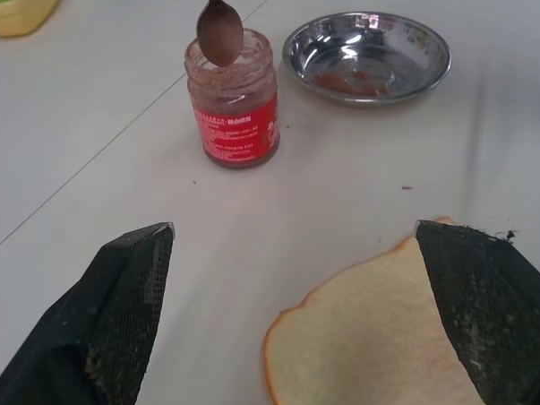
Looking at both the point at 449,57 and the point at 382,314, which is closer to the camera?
the point at 382,314

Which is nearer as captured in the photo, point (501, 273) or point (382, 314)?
point (501, 273)

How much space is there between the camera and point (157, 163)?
0.270m

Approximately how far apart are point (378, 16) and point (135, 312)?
35.7 cm

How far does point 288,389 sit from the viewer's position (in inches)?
6.52

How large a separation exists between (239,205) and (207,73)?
88 mm

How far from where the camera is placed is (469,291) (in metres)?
0.077

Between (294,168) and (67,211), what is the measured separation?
164mm

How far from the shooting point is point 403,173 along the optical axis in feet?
0.830

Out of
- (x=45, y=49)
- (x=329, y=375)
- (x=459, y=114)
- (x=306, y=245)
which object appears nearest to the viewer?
(x=329, y=375)

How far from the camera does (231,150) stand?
0.243 meters

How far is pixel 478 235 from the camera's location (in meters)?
0.081

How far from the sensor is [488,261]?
7.1 cm

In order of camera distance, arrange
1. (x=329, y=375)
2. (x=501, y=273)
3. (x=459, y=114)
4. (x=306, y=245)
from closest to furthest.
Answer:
(x=501, y=273)
(x=329, y=375)
(x=306, y=245)
(x=459, y=114)

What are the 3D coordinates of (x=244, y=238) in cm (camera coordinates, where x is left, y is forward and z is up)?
(1.7, 22.6, -2.3)

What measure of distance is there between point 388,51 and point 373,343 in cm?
27.3

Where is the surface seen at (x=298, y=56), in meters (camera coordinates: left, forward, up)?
(-0.026, 0.323, 0.133)

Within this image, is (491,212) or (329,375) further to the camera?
(491,212)

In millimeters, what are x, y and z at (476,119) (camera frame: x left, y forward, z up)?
(-167, 284, 67)

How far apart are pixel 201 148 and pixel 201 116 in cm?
5.3

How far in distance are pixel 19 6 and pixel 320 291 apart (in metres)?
0.460

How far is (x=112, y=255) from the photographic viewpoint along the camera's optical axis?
0.239 ft

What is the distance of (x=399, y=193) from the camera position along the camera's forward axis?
24.2cm
